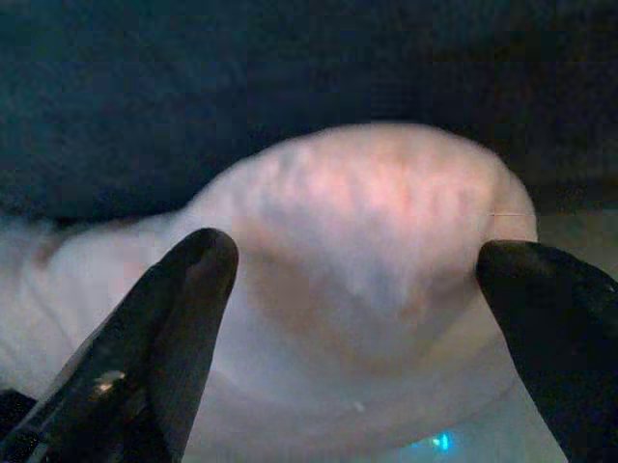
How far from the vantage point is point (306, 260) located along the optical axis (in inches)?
4.01

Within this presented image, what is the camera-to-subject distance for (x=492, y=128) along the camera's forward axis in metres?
0.11

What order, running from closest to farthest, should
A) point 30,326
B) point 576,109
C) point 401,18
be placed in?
point 401,18, point 576,109, point 30,326

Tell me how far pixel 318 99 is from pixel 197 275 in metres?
0.06

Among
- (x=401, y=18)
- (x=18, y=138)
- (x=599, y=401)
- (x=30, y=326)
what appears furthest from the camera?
(x=30, y=326)

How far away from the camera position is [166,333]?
2.53 inches

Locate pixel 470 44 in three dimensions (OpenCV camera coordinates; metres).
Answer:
(0.038, -0.042, 0.090)

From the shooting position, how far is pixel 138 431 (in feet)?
0.19

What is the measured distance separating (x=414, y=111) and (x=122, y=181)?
121mm

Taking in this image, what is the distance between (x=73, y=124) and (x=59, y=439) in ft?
0.37

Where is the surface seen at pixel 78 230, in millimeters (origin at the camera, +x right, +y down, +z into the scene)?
(-125, 2, 212)

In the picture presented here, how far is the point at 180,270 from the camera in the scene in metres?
0.08

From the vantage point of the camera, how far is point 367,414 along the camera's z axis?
16.7 cm

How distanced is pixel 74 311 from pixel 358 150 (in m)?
0.17

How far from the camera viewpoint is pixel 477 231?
0.306ft

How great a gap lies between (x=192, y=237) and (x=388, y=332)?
57 mm

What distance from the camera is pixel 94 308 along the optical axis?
0.613 feet

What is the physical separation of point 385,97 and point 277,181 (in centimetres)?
3.6

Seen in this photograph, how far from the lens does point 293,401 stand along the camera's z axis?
145 mm

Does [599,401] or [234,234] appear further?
[234,234]

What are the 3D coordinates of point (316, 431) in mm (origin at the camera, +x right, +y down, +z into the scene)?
(4, 93, 176)

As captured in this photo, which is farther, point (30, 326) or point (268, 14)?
point (30, 326)

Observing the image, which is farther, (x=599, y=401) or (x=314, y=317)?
(x=314, y=317)
